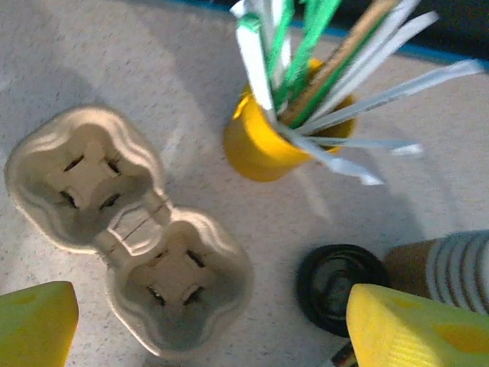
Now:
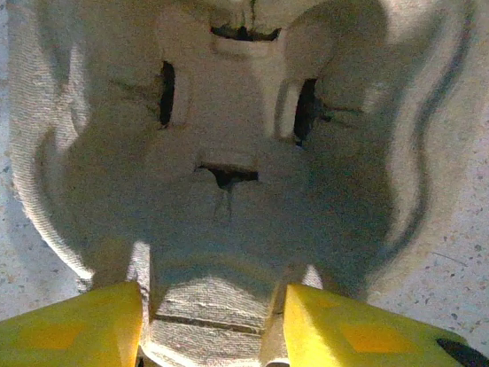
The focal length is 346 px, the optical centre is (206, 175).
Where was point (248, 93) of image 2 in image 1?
[108, 172]
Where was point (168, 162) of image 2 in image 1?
[75, 198]
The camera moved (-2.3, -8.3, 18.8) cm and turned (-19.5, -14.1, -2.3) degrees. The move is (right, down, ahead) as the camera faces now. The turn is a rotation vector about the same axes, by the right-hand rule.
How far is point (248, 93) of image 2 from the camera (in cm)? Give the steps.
Same point in image 1: (108, 172)
Lens distortion: small
Without the rotation = (108, 172) rotated by (19.5, 14.1, 2.3) degrees = (196, 49)
Shift in x = 196 - 248 = -52 px
Pixels from centre = 196 - 206 = -10 px
Depth = (focal length × move right - pixels from centre × move ahead) / shift = (346 × (-2.3) - (-10) × 18.8) / (-52) = (-795.8 - (-188)) / (-52) = -607.8 / (-52) = 11.7 cm
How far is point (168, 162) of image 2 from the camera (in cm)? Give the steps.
Same point in image 1: (75, 198)
Lens distortion: small
Without the rotation = (75, 198) rotated by (19.5, 14.1, 2.3) degrees = (165, 76)
Shift in y = 76 - 162 = -86 px
Pixels from centre = 76 - 175 = -99 px
Depth = (focal length × move down - pixels from centre × move ahead) / shift = (346 × (-8.3) - (-99) × 18.8) / (-86) = (-2871.8 - (-1861.2)) / (-86) = -1010.6 / (-86) = 11.8 cm
